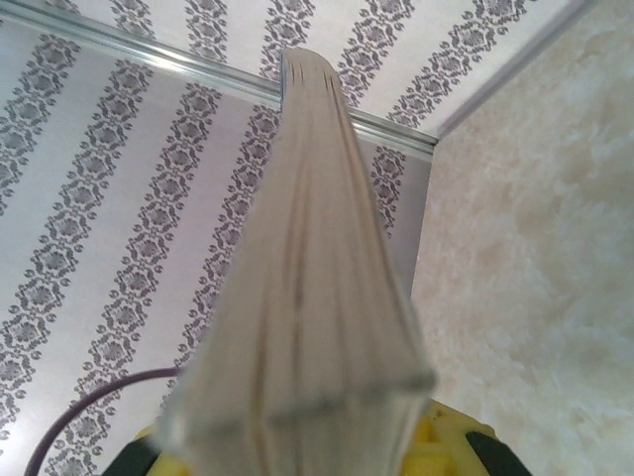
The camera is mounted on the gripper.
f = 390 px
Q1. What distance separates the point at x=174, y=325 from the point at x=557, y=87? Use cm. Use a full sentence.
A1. Going straight from the point at x=174, y=325 to the point at x=557, y=87 covers 65.9 cm.

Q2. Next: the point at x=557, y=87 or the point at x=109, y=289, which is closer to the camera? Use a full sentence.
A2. Between the point at x=557, y=87 and the point at x=109, y=289, the one that comes first in depth is the point at x=557, y=87.

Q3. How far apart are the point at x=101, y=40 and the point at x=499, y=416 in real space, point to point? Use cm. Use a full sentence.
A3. The direct distance between the point at x=101, y=40 and the point at x=499, y=416 works out to 87.7 cm.

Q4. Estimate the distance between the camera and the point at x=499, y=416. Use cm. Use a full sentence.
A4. The range from the camera to the point at x=499, y=416 is 40.9 cm.

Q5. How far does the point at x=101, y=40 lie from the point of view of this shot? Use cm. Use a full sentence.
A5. The range from the camera to the point at x=101, y=40 is 72.1 cm.

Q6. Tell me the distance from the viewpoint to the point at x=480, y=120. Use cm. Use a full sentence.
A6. The point at x=480, y=120 lies at roughly 62.8 cm from the camera.

